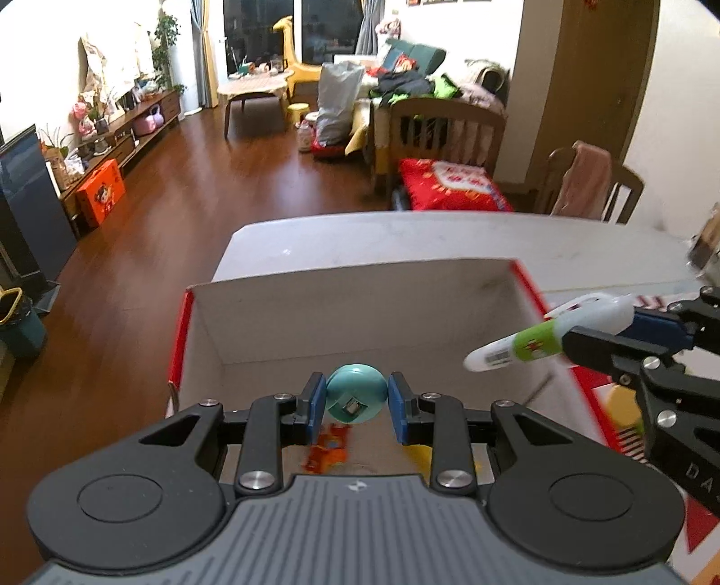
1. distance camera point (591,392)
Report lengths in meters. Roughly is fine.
It's 0.19 meters away.
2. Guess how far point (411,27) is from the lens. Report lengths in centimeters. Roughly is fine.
Its depth is about 295 centimeters.
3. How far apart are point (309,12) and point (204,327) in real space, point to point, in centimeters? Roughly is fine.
477 centimeters
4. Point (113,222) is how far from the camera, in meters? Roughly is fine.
It's 1.80 meters away.
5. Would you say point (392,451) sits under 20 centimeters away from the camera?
No
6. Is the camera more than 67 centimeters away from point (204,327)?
No
